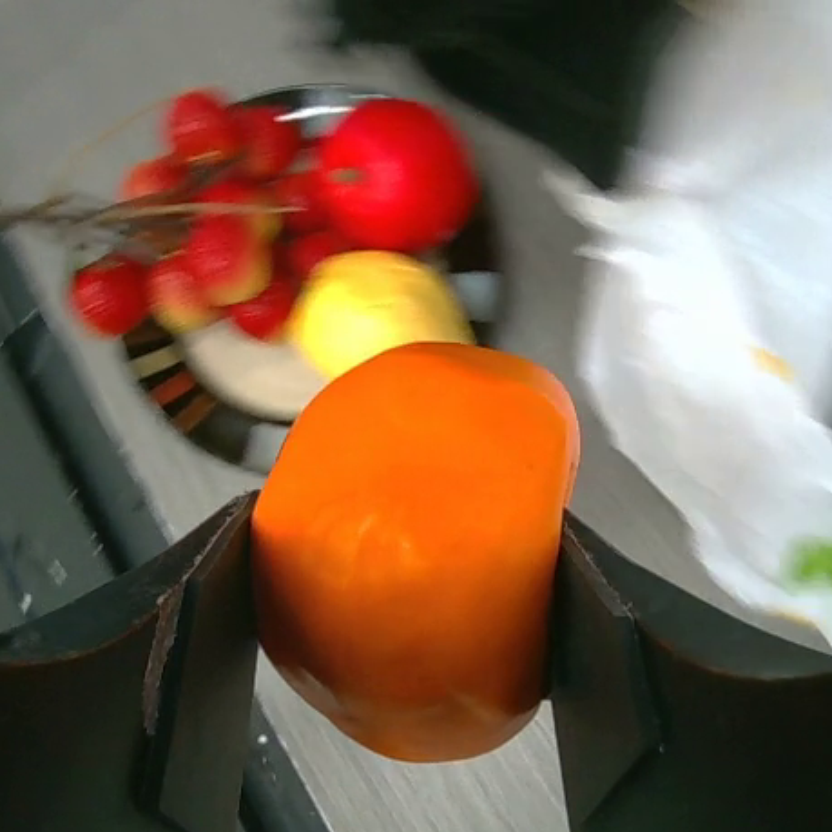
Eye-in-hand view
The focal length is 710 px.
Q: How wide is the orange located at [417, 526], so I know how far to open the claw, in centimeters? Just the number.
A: 5.3
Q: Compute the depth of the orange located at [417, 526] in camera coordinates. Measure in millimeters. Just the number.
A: 113
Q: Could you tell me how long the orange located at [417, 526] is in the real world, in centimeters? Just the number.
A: 7.7
